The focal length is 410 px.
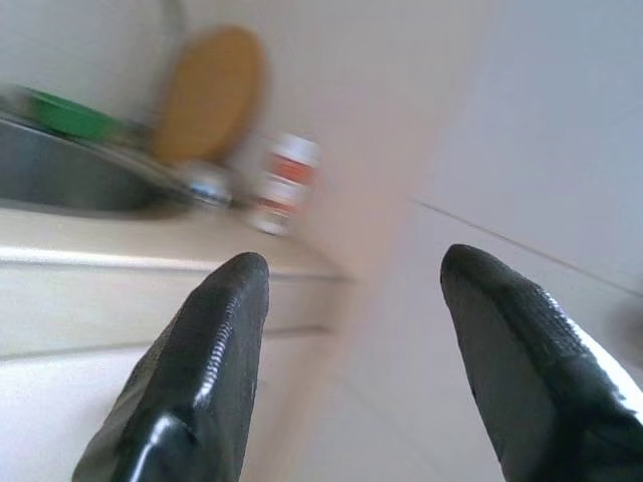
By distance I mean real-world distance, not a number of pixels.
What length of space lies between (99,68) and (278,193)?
511 millimetres

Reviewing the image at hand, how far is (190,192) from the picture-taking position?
0.603 m

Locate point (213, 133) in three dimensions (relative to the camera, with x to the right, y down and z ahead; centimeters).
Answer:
(-19.6, -18.6, 74.4)

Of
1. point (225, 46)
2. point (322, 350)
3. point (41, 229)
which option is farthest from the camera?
point (225, 46)

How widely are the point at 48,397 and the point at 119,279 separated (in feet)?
0.360

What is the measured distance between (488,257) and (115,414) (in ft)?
0.254

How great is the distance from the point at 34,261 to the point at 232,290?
26.8cm

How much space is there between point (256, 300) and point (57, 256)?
0.260 metres

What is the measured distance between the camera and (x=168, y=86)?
809 millimetres

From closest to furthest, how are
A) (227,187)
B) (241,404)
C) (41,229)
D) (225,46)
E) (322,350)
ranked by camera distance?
(241,404) < (41,229) < (322,350) < (227,187) < (225,46)

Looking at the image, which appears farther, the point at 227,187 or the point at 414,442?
the point at 227,187

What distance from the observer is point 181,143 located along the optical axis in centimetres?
76.2

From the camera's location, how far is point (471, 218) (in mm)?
450

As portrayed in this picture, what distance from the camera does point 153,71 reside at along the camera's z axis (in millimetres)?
843

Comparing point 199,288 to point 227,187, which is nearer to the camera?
point 199,288

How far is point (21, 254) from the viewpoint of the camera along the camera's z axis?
0.268 meters

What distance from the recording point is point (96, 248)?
30.6 centimetres

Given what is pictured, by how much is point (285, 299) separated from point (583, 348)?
42.3 centimetres

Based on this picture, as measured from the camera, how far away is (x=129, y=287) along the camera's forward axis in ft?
1.076

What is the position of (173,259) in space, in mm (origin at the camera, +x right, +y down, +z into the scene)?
(-124, 21, 344)

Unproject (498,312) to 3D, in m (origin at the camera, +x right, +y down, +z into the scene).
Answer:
(0.030, 0.013, 0.070)

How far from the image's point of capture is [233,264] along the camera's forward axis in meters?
0.089

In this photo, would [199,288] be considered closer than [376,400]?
Yes
